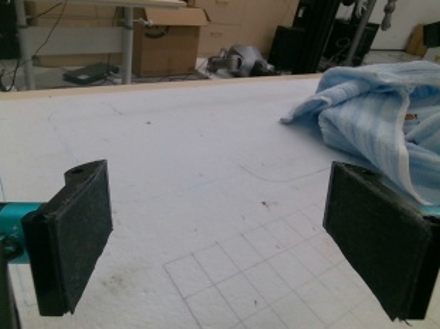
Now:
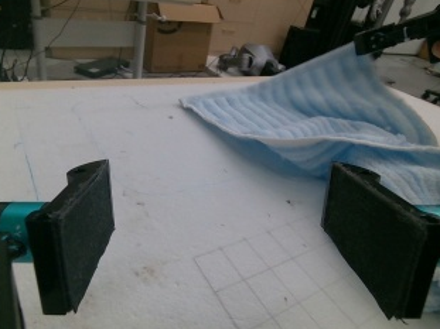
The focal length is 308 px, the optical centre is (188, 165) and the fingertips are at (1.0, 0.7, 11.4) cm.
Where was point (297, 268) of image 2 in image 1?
[270, 271]
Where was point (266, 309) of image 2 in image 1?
[235, 314]
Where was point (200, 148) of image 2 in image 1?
[177, 154]
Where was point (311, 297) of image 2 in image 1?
[282, 299]
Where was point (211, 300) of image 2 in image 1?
[179, 306]
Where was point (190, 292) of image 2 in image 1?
[158, 300]
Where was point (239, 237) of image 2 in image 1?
[212, 242]
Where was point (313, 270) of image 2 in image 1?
[285, 271]
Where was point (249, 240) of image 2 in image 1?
[222, 244]
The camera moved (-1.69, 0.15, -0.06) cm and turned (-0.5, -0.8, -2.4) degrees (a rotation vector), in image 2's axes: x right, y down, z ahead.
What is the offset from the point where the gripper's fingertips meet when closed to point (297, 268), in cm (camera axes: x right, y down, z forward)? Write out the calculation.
Match in image 1: (270, 271)
Lens distortion: small
Corrected for the turn = (270, 271) rotated by (0.5, 0.8, 2.4) degrees = (270, 272)
Disparity in x = 270 − 297 = -27 px
Pixels from centre = 270 − 188 = 82 px
Depth = (focal length × move right − pixels from centre × move ahead) / disparity = (308 × (-1.69) − 82 × (-0.06)) / (-27) = (-520.52 − (-4.92)) / (-27) = -515.6 / (-27) = 19.1 cm
Right of the camera = (x − centre x) × depth / focal length = (297 − 188) × 19.1 / 308 = 6.8 cm
Down from the camera = (y − centre y) × depth / focal length = (268 − 165) × 19.1 / 308 = 6.4 cm
Offset = (right, down, depth) − fingertips = (6.8, 6.4, 19.1) − (1.0, 0.7, 11.4) = (5.8, 5.7, 7.7) cm
Would the fingertips close on that exact spot? no
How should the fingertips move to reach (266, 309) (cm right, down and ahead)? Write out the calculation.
Match in image 1: (235, 314)
Lens distortion: small
Corrected for the turn = (235, 314) rotated by (0.5, 0.8, 2.4) degrees = (233, 313)
Disparity in x = 233 − 266 = -33 px
Pixels from centre = 233 − 188 = 45 px
Depth = (focal length × move right − pixels from centre × move ahead) / disparity = (308 × (-1.69) − 45 × (-0.06)) / (-33) = (-520.52 − (-2.7)) / (-33) = -517.82 / (-33) = 15.7 cm
Right of the camera = (x − centre x) × depth / focal length = (266 − 188) × 15.7 / 308 = 4.0 cm
Down from the camera = (y − centre y) × depth / focal length = (309 − 165) × 15.7 / 308 = 7.3 cm
Offset = (right, down, depth) − fingertips = (4.0, 7.3, 15.7) − (1.0, 0.7, 11.4) = (3.0, 6.6, 4.3) cm
Would the fingertips close on that exact spot? no
